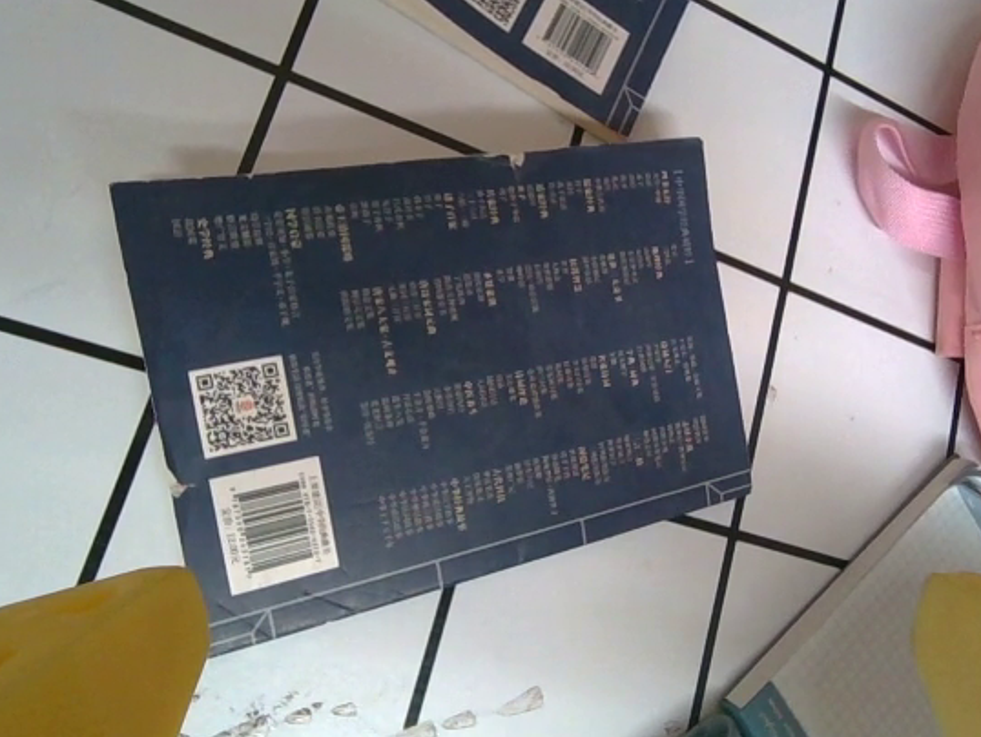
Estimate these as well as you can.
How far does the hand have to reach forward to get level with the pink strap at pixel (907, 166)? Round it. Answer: 0.24 m.
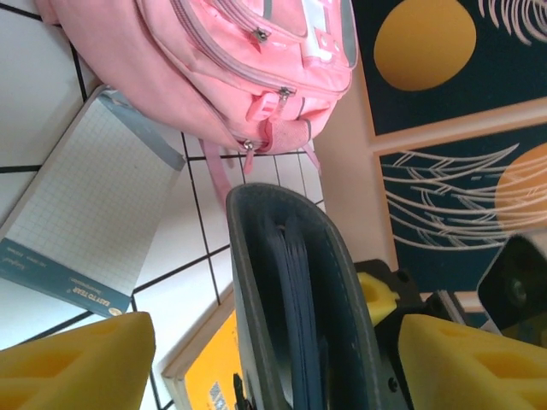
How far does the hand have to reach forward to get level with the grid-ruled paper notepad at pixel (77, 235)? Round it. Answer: 0.12 m.
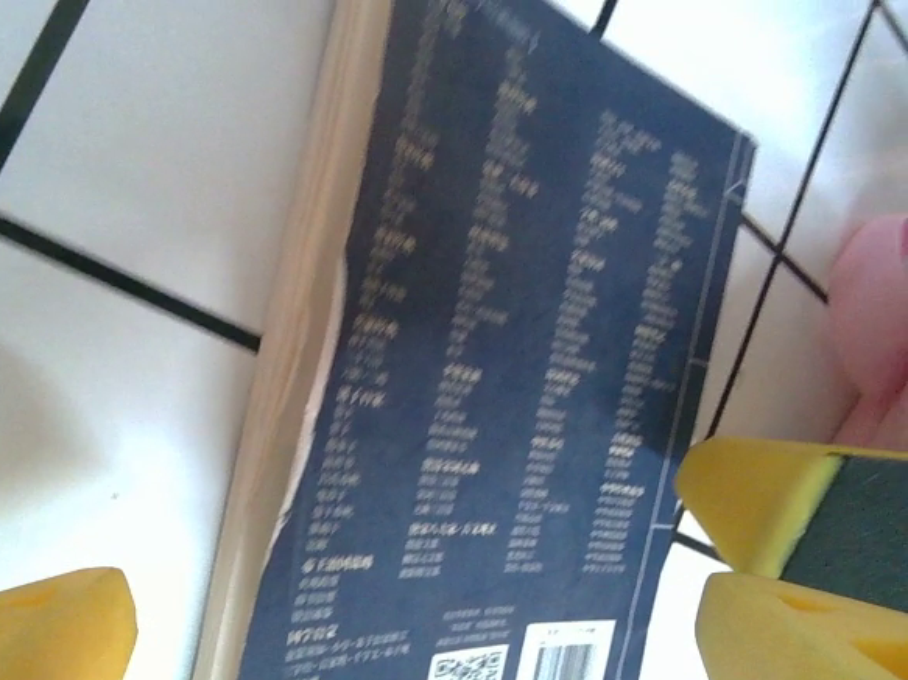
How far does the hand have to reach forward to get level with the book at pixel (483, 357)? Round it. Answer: 0.05 m.
